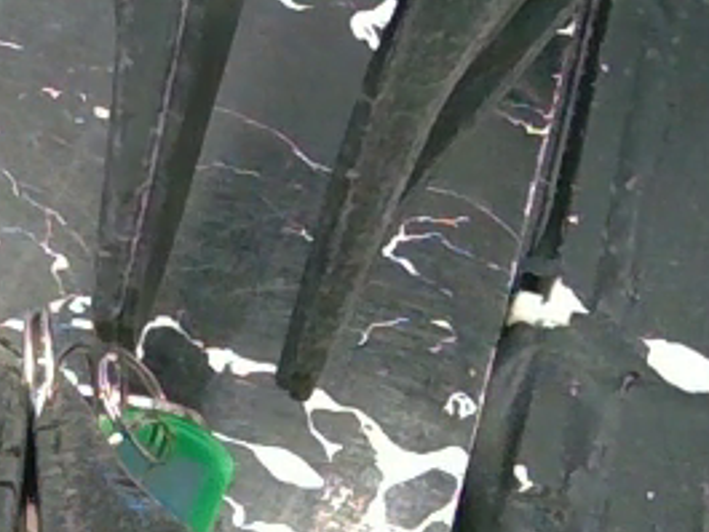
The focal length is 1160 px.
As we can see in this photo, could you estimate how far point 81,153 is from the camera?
26.6 cm

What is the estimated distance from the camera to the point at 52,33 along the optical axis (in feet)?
0.928

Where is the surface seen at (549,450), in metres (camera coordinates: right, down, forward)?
(0.040, 0.040, 0.268)

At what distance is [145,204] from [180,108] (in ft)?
0.047

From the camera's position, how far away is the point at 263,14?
0.307 m

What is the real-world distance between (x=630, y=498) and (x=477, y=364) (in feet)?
0.136

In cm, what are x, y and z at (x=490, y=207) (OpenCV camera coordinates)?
(3.0, -1.4, 29.5)

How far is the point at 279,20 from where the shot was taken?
1.008 ft

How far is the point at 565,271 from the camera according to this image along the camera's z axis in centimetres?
29.5

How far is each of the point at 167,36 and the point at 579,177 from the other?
195mm

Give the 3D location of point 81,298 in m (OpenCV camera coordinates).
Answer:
(-0.059, 0.007, 0.247)

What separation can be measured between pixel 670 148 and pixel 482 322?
0.083 m

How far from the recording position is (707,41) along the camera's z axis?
0.354 metres

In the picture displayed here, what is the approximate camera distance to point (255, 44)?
300mm

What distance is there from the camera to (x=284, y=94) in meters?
0.294

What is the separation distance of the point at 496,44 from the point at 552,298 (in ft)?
0.516

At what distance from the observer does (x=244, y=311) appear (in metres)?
0.258

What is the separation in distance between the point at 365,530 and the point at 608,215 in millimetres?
111
